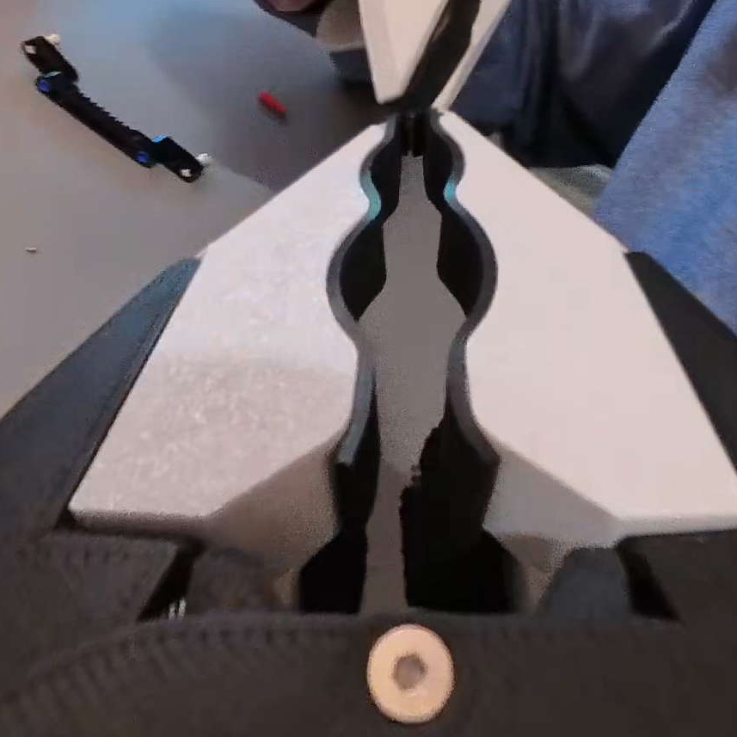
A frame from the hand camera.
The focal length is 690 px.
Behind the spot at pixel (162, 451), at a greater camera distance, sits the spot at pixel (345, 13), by 0.113 m.
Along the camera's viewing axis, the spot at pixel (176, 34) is 0.337 m out.
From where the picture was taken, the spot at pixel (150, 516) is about 0.070 m away.
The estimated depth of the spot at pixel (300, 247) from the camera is 0.096 m.
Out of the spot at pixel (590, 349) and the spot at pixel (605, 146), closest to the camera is the spot at pixel (590, 349).
